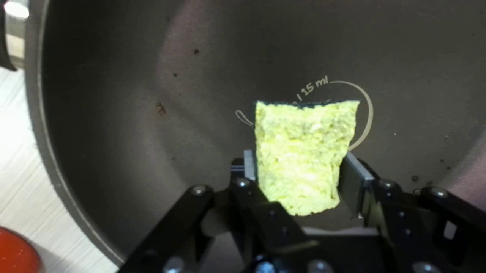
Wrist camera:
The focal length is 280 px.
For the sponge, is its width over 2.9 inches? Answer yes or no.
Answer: no
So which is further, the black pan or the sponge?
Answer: Of the black pan and the sponge, the more remote from the camera is the black pan.
